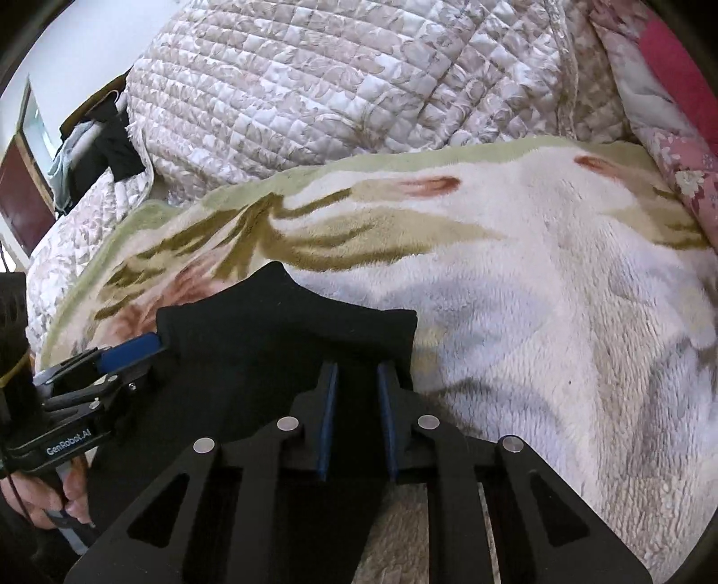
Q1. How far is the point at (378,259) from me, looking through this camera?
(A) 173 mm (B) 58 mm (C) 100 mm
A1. A

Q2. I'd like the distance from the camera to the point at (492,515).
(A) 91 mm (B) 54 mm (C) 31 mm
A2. B

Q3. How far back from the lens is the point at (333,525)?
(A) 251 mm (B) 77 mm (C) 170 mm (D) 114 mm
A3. B

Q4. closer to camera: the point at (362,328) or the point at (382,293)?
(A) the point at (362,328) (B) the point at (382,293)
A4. A

